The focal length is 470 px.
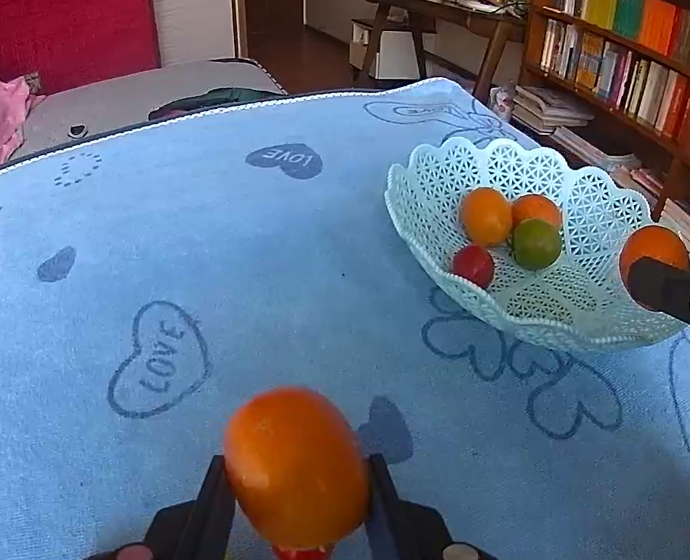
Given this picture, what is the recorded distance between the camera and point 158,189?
368mm

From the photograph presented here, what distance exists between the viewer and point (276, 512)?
0.090 metres

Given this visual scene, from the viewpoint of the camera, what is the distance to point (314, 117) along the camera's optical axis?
492 mm

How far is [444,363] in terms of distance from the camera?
251mm

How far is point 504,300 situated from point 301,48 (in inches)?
170.53

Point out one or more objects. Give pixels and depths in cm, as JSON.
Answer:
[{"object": "wooden desk", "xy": [447, 12], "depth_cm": 170.5}, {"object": "blue heart-print cloth", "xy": [73, 379], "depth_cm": 22.1}, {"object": "oval orange fruit", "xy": [279, 430], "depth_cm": 9.7}, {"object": "red tomato", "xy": [472, 266], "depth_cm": 27.8}]

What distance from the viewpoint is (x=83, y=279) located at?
27.9 centimetres

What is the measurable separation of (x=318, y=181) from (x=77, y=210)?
203mm

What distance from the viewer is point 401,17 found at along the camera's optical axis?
2.635 meters

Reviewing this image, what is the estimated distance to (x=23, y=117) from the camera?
5.058 ft

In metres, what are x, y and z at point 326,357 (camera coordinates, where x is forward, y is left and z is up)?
(0.250, 0.010, -0.042)

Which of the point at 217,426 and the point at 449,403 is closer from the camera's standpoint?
the point at 217,426

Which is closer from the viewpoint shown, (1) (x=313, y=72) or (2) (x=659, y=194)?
(2) (x=659, y=194)

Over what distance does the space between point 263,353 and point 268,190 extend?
6.57 inches

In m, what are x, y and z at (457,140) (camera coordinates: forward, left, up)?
(0.343, -0.088, 0.109)

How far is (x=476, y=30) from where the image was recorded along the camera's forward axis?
159.6 cm

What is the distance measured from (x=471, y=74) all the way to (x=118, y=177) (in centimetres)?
241.0

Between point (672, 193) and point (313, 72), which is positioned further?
point (313, 72)
